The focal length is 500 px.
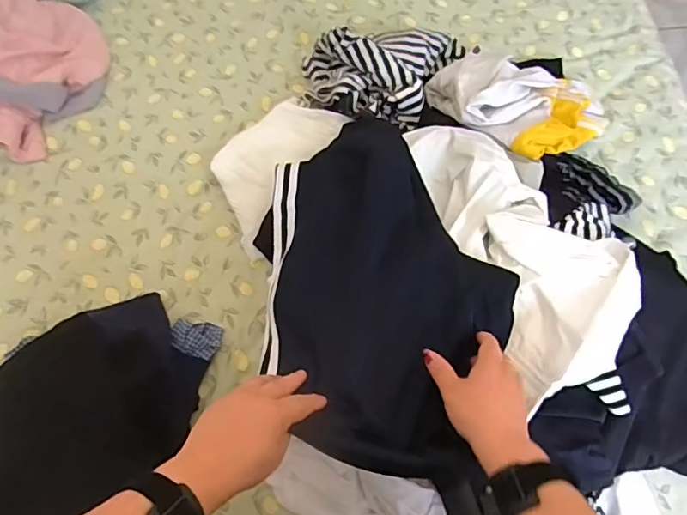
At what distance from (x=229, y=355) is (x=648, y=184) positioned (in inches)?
28.07

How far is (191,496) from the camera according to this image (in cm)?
37.2

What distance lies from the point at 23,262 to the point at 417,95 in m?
0.681

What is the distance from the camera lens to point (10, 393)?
2.109 feet

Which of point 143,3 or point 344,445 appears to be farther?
point 143,3

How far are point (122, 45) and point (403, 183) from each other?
67.8 cm

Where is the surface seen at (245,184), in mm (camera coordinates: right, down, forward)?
(-155, -115, 796)

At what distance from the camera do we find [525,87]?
30.44 inches

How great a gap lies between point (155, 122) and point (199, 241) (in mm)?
252

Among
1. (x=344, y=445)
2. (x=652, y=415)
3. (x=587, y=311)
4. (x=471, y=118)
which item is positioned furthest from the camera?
(x=471, y=118)

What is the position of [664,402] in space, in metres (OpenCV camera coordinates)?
(0.399, 0.181, 0.627)

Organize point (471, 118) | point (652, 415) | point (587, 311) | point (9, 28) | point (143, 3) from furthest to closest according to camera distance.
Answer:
point (143, 3) → point (9, 28) → point (471, 118) → point (652, 415) → point (587, 311)

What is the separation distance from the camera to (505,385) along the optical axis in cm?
46.8

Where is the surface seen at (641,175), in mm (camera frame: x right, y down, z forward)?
(487, -134, 824)

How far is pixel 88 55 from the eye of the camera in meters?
0.912

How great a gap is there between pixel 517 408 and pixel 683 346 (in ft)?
1.145

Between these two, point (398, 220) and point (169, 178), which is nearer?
point (398, 220)

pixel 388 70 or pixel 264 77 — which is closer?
pixel 388 70

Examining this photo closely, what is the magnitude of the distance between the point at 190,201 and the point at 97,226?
15.5cm

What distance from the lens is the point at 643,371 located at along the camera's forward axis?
1.976ft

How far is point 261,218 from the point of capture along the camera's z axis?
787 millimetres

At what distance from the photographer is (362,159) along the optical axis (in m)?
0.680

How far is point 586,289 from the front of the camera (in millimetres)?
572
